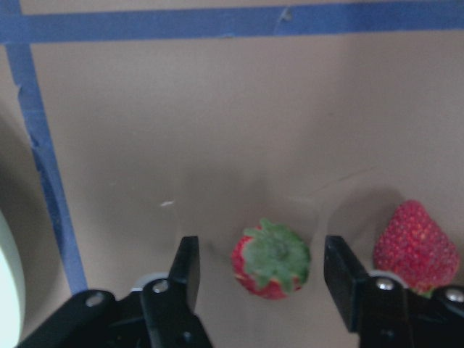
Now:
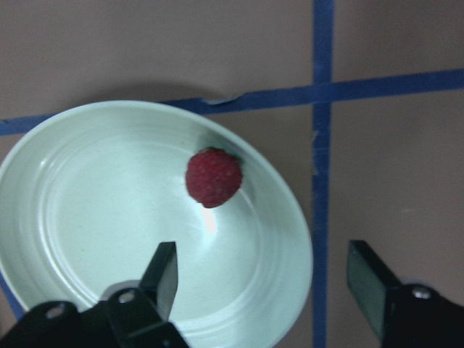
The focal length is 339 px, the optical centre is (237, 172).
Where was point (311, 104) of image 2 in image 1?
[3, 45]
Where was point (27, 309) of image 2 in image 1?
out of view
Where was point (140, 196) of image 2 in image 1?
out of view
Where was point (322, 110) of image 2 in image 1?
[21, 55]
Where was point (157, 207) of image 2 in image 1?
out of view
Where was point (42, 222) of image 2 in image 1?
out of view
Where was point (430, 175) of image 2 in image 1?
[183, 156]
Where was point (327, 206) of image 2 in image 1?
[62, 192]
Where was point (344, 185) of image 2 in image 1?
[76, 164]
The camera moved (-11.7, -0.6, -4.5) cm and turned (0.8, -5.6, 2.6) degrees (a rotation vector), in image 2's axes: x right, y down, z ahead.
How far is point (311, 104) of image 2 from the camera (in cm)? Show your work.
Same point in image 1: (3, 45)
Lens distortion: small
With the camera's turn undone = (3, 45) rotated by (-0.8, 5.6, -2.6) degrees = (45, 67)
Shift in x = 45 - 311 = -266 px
Pixels from centre = 45 - 237 = -192 px
Depth = (focal length × move right - pixels from centre × move ahead) / shift = (339 × (-11.7) - (-192) × (-4.5)) / (-266) = (-3966.3 - 864) / (-266) = -4830.3 / (-266) = 18.2 cm
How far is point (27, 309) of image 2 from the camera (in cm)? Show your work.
Same point in image 1: out of view, so can't triangulate
Estimated depth ≈ 22.8 cm
